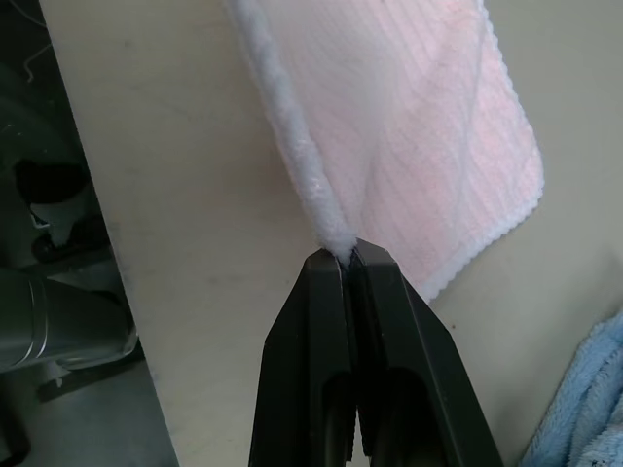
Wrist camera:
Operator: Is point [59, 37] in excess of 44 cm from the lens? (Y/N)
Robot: N
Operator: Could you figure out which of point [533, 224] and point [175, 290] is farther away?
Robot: point [533, 224]
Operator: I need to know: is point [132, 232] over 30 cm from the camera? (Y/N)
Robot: N
